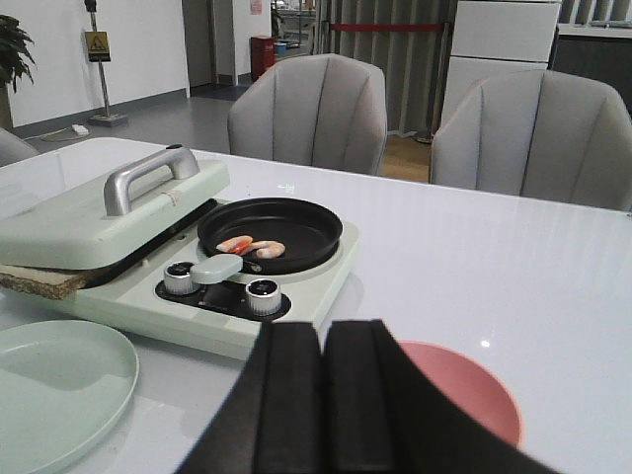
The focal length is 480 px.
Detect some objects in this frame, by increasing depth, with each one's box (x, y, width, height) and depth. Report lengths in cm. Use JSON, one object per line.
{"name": "pink plate", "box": [399, 341, 122, 105], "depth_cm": 39.1}
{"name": "light green plate", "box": [0, 321, 138, 153], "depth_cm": 42.3}
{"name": "shrimp", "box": [216, 235, 37, 21], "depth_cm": 51.6}
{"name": "shrimp", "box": [240, 241, 45, 18], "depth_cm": 52.7}
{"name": "portable stove", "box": [7, 160, 351, 199], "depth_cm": 55.3}
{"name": "black frying pan", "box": [198, 198, 145, 77], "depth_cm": 59.4}
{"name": "gray chair", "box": [431, 70, 201, 140], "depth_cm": 122.3}
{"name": "gray chair", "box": [228, 54, 158, 120], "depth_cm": 142.3}

